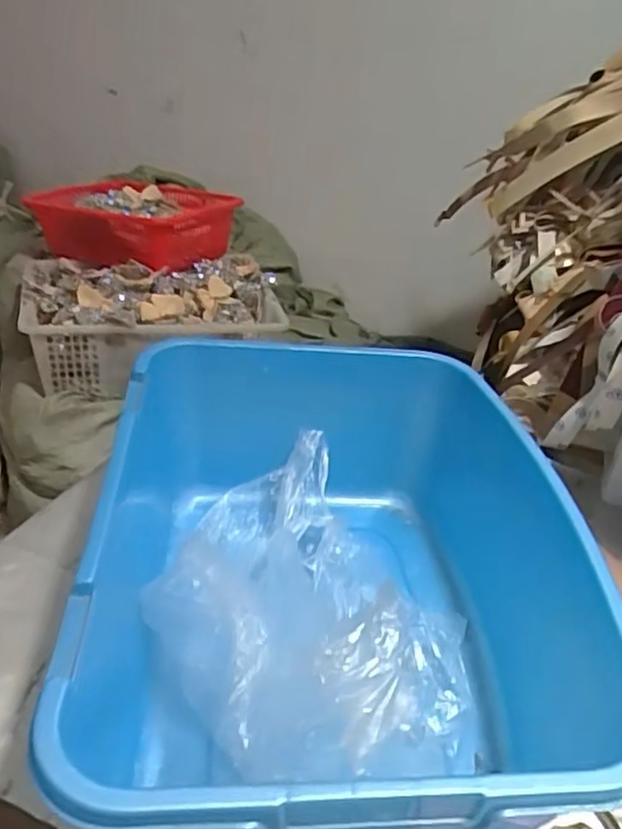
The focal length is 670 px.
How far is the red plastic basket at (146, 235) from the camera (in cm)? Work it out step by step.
Edge pixels: (21, 201), (233, 220)
Actual span ≈ 45.8 cm
Apparent span = √((233 - 21)² + (220 - 201)²) = 213 px
Distance from the camera = focal length × actual span / apparent span = 670 × 45.8 / 213 = 144.1 cm
